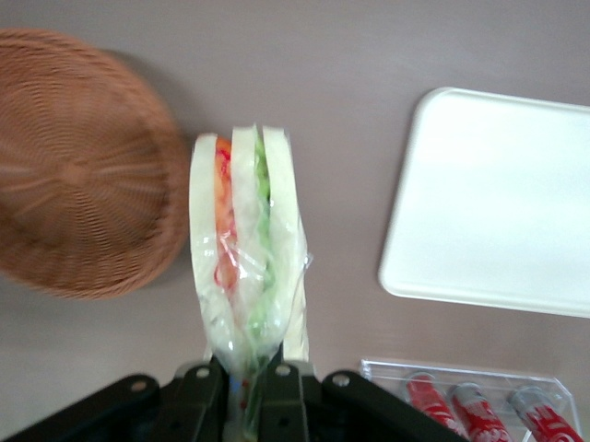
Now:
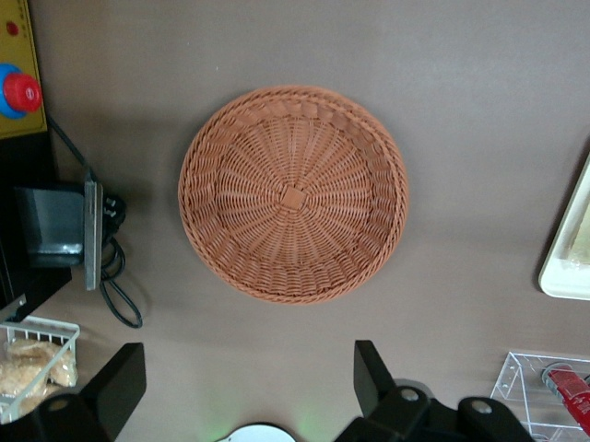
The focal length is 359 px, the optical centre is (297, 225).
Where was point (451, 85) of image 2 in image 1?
[242, 42]
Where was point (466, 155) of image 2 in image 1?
[274, 127]
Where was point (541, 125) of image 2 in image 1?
[354, 93]
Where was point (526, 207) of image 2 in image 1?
[353, 191]
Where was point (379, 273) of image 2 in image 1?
hidden
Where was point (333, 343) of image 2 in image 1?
[158, 347]
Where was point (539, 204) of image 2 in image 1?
[368, 188]
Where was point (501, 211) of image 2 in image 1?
[325, 195]
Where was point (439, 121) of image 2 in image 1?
[235, 85]
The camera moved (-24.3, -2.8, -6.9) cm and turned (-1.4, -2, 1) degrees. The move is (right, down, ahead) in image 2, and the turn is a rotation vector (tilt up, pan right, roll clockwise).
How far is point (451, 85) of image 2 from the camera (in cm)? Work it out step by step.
In image 1: (242, 42)
Lens distortion: small
Without the rotation = (242, 42) rotated by (1.4, 2, -1) degrees = (251, 33)
Shift in x = 251 - 451 = -200 px
Pixels from centre = 251 - 297 = -46 px
Depth = (focal length * move right - pixels from centre * move ahead) / shift = (359 * (-24.3) - (-46) * (-6.9)) / (-200) = (-8723.7 - 317.4) / (-200) = -9041.1 / (-200) = 45.2 cm
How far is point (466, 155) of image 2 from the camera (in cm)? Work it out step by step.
In image 1: (274, 127)
Lens distortion: small
Without the rotation = (274, 127) rotated by (1.4, 2, -1) degrees = (285, 118)
Shift in x = 285 - 466 = -181 px
Pixels from centre = 285 - 297 = -12 px
Depth = (focal length * move right - pixels from centre * move ahead) / shift = (359 * (-24.3) - (-12) * (-6.9)) / (-181) = (-8723.7 - 82.8) / (-181) = -8806.5 / (-181) = 48.7 cm
